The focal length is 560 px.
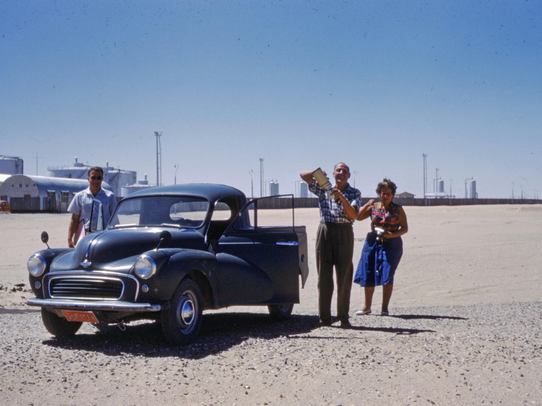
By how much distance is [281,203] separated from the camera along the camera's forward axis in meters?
67.1

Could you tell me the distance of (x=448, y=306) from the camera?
940cm

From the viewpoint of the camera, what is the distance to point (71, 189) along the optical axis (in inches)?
2446

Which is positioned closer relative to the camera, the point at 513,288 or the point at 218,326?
the point at 218,326

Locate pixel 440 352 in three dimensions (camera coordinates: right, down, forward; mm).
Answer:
(1678, 1483, 5504)

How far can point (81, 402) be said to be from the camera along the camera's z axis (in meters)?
4.15

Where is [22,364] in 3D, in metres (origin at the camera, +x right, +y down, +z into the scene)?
(-2.24, 1.46, 5.08)

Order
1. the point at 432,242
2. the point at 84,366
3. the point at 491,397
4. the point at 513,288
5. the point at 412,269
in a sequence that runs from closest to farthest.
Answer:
the point at 491,397
the point at 84,366
the point at 513,288
the point at 412,269
the point at 432,242

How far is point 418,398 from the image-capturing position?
13.8ft

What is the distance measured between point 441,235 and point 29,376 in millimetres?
20648

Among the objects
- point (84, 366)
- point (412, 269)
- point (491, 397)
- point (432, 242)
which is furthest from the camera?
point (432, 242)

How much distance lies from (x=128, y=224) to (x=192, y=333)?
6.01 feet

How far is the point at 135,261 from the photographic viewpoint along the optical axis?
5.81m

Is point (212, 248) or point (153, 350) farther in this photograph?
point (212, 248)

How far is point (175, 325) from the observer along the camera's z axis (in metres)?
5.74

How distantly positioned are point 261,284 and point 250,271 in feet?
0.75

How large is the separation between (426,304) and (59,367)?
683 centimetres

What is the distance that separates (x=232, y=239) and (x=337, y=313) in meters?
1.74

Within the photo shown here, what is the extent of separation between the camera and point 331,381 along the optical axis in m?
4.60

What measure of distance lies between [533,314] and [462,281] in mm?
4670

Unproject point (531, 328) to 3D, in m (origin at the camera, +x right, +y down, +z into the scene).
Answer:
(3.17, 1.53, 6.76)

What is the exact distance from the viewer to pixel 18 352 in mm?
5546

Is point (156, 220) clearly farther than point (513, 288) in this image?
No
